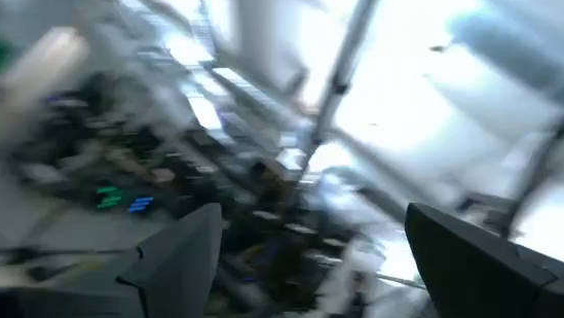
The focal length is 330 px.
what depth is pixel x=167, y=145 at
431cm
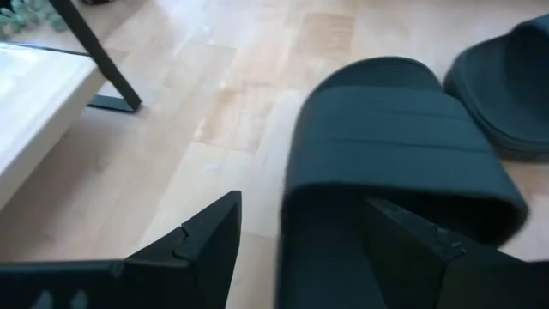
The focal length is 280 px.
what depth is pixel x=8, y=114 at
15cm
